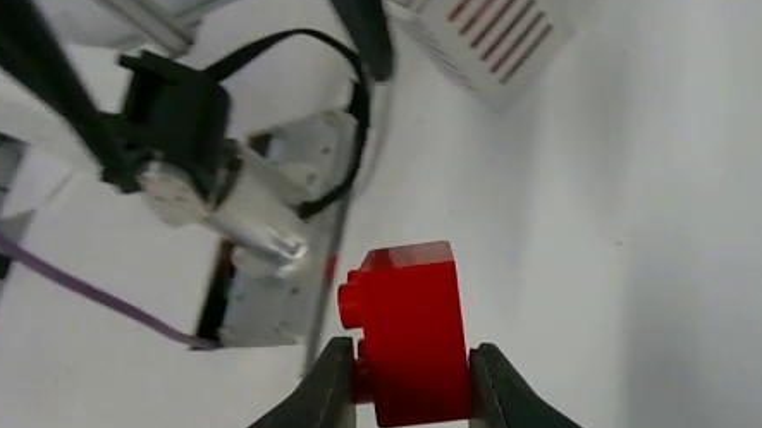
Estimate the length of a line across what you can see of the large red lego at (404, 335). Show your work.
Real size ≈ 2.0 cm
Opposite edges: (359, 342), (463, 328)
Apparent size = √((463 − 359)² + (342 − 328)²) = 105 px
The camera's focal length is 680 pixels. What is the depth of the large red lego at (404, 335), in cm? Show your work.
Distance from the camera = focal length × real size / apparent size = 680 × 2.0 / 105 = 13.0 cm
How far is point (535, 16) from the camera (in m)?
0.431
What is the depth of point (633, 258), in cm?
36.6
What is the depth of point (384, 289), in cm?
12.9
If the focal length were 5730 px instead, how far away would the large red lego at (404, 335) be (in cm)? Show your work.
Distance from the camera = focal length × real size / apparent size = 5730 × 2.0 / 105 = 109.1 cm
